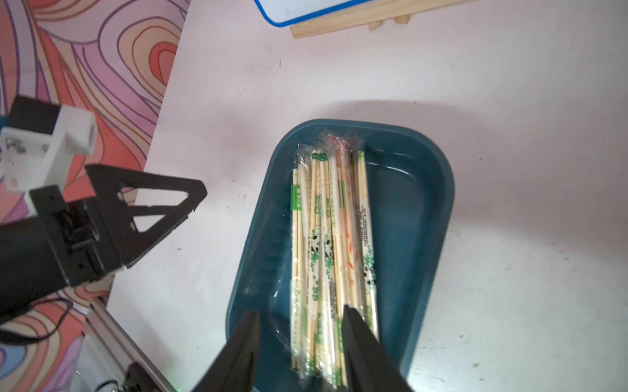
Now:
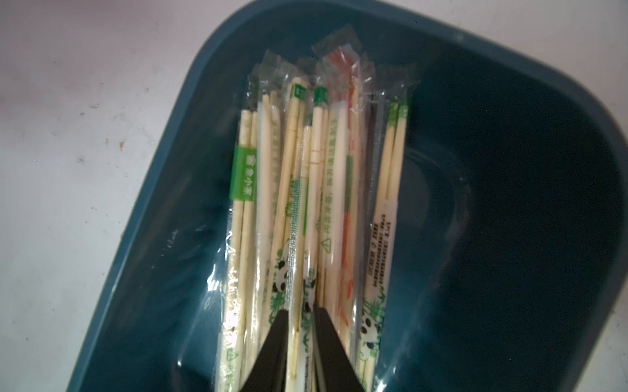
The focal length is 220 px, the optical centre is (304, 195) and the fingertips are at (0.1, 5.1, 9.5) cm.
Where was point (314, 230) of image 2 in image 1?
[327, 217]
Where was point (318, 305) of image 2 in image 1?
[332, 254]
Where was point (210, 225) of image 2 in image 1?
[284, 227]
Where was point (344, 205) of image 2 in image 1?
[339, 203]
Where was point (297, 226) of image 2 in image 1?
[321, 217]
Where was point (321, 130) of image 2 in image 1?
[324, 170]
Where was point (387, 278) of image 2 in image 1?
[370, 239]
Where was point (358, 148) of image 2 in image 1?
[345, 175]
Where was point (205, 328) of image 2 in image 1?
[284, 280]
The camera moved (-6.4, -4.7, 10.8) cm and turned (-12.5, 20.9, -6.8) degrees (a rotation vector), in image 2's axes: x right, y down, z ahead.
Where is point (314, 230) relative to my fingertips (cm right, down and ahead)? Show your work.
Same point in image 1: (327, 217)
Lens distortion: small
With the camera's turn undone = (327, 217) rotated by (12.5, -20.9, 6.8) degrees = (245, 166)
Disparity in x = 245 - 314 = -69 px
Pixels from centre = 245 - 304 = -59 px
Depth = (focal length × move right - pixels from centre × move ahead) / disparity = (220 × (-6.4) - (-59) × 10.8) / (-69) = (-1408 - (-637.2)) / (-69) = -770.8 / (-69) = 11.2 cm
Right of the camera = (x - centre x) × depth / focal length = (314 - 304) × 11.2 / 220 = 0.5 cm
Down from the camera = (y - centre y) × depth / focal length = (230 - 195) × 11.2 / 220 = 1.8 cm
Offset = (right, down, depth) - fingertips = (0.5, 1.8, 11.2) - (0.1, 5.1, 9.5) = (0.4, -3.3, 1.7) cm
If I closed now, would that point be between the fingertips? no
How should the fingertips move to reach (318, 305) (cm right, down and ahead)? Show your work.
Same point in image 1: (332, 254)
Lens distortion: small
With the camera's turn undone = (332, 254) rotated by (12.5, -20.9, 6.8) degrees = (247, 203)
Disparity in y = 203 - 305 = -102 px
Pixels from centre = 203 - 195 = 8 px
Depth = (focal length × move down - pixels from centre × move ahead) / disparity = (220 × (-4.7) - 8 × 10.8) / (-102) = (-1034 - 86.4) / (-102) = -1120.4 / (-102) = 11.0 cm
Right of the camera ≈ 0.7 cm
Down from the camera ≈ 5.1 cm
Offset = (right, down, depth) - fingertips = (0.7, 5.1, 11.0) - (0.1, 5.1, 9.5) = (0.6, 0.0, 1.5) cm
If I closed now, would that point be between the fingertips? maybe
